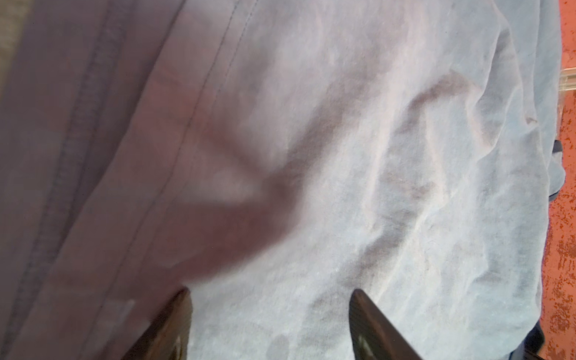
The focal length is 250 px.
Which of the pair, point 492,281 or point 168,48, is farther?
point 492,281

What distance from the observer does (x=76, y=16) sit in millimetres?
68

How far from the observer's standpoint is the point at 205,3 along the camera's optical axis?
0.089 meters

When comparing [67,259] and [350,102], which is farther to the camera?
[350,102]

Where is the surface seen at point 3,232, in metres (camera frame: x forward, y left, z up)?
(0.065, 0.080, -0.014)

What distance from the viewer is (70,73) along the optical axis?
0.069 metres

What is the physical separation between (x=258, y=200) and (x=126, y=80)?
0.223 feet

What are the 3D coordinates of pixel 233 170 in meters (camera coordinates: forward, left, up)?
(0.107, 0.024, 0.004)

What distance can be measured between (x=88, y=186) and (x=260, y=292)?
0.084 metres

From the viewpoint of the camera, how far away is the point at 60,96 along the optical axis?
6.8 cm

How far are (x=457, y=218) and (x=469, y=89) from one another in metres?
0.088

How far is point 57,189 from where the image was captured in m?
0.071

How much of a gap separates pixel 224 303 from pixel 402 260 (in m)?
0.117

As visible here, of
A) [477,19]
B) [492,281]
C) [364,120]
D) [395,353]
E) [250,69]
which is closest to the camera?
[395,353]

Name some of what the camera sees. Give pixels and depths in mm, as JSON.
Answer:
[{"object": "cloth", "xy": [340, 134], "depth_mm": 122}]

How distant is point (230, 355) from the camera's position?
0.383ft

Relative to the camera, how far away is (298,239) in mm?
129

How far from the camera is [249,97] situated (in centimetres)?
10.4
